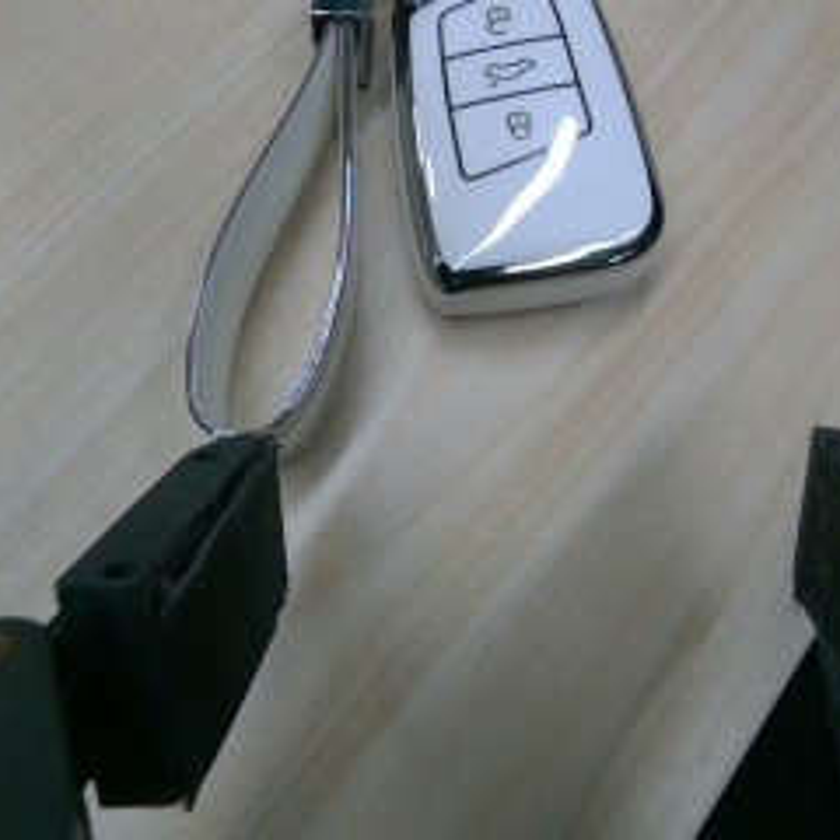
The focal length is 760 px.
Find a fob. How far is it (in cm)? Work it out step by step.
Position in the image: (526, 166)
Edges: (405, 163), (637, 130)
Span in the image = √((637 − 405)² + (163 − 130)²) = 234 px
Real span ≈ 3.8 cm
Depth = focal length × real span / span in the image = 760 × 3.8 / 234 = 12.3 cm
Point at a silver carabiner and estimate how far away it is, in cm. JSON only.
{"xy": [337, 78], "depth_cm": 13.2}
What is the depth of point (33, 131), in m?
0.136
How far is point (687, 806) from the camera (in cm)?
10.9
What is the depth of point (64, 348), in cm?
12.4
